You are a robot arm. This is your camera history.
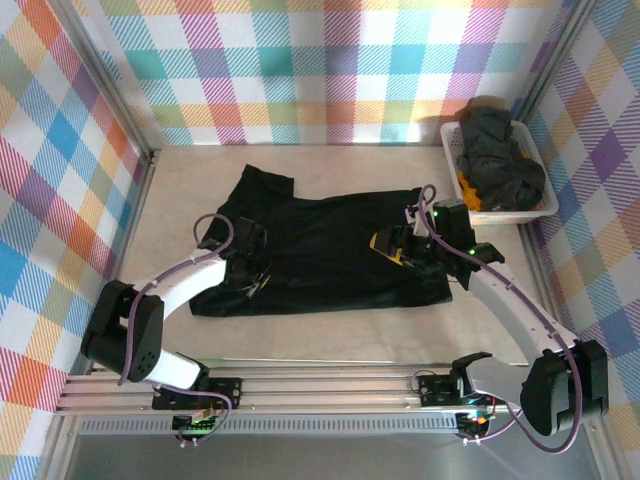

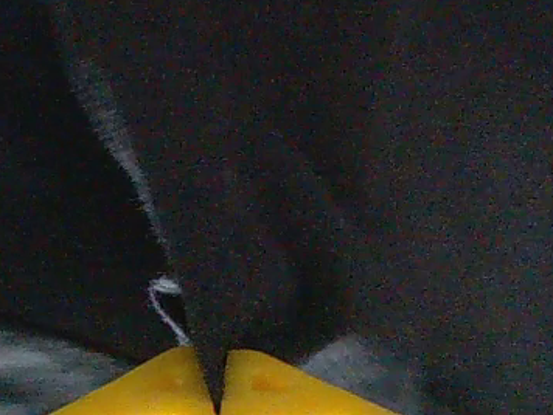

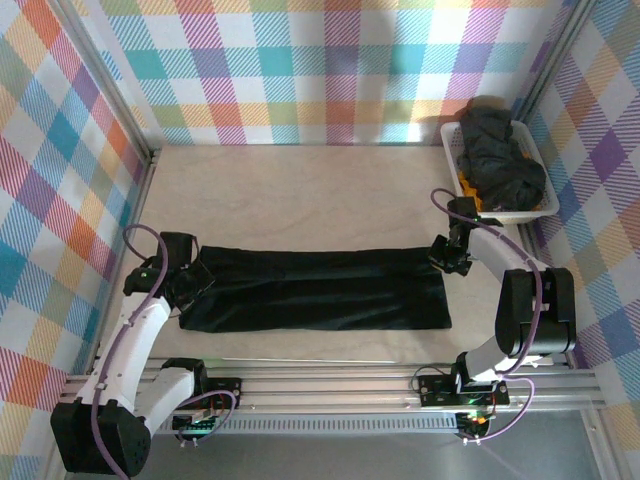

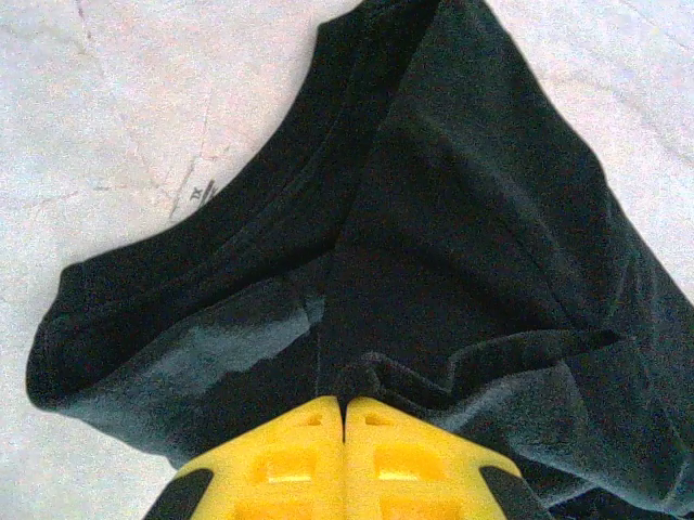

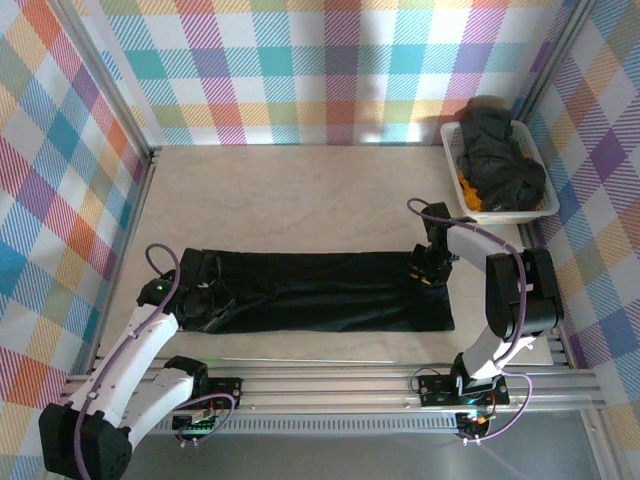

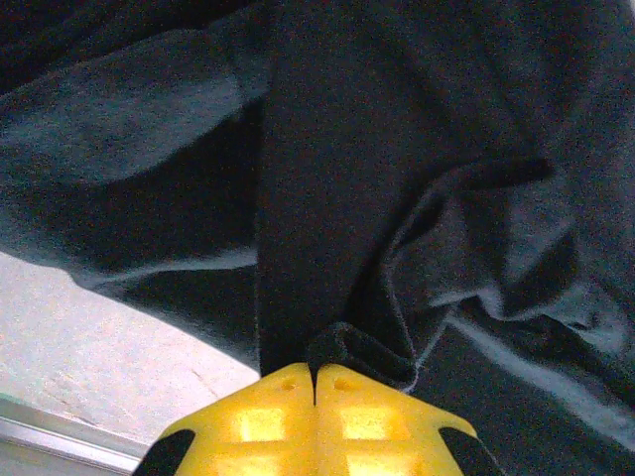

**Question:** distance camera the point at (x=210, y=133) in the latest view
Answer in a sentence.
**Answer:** It's roughly 12.9 centimetres from the lens.

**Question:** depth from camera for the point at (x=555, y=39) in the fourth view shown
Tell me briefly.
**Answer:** About 21.8 centimetres from the camera.

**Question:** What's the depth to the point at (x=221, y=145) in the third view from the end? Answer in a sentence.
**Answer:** I'd estimate 18.4 centimetres.

